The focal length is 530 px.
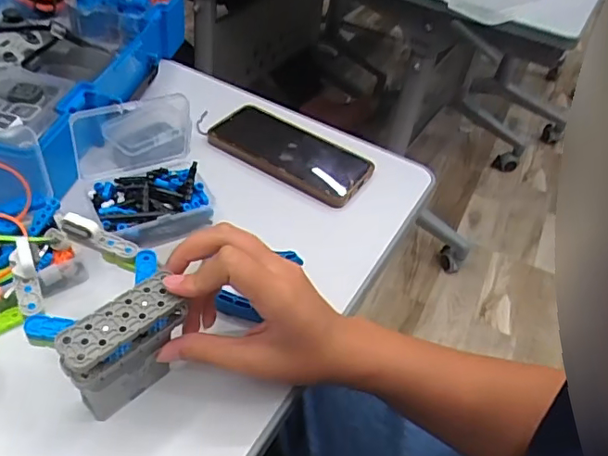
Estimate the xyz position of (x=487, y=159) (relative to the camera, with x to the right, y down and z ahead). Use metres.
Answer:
(0.497, -0.185, 1.478)

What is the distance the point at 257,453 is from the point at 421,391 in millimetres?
114

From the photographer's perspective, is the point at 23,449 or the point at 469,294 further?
the point at 469,294

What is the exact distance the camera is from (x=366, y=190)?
0.494m

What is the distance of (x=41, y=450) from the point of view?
0.301 meters

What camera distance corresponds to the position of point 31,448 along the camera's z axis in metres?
0.300

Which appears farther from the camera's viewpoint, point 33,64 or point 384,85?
point 384,85

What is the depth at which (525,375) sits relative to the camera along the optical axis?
39.2 centimetres

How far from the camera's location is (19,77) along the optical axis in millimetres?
457

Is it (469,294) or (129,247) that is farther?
(469,294)

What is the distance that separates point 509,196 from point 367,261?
955 millimetres

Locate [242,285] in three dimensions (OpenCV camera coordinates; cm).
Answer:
(-3.4, 3.1, 29.2)

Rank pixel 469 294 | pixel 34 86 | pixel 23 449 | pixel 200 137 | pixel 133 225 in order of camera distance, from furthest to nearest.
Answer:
pixel 469 294 → pixel 200 137 → pixel 34 86 → pixel 133 225 → pixel 23 449

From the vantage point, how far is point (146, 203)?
1.395ft

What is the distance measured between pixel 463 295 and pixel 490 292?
0.199ft

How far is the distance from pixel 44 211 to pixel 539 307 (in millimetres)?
1061

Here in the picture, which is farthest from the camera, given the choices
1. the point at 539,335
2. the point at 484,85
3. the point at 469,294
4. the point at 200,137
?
the point at 484,85

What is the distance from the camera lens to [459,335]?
1.082 meters

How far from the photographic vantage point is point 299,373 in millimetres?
323

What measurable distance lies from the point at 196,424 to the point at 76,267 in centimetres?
14.6

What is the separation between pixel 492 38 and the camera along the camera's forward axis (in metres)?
0.740

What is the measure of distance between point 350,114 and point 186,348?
1257 millimetres

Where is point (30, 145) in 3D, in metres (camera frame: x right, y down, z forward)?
(-0.205, -0.061, 0.388)
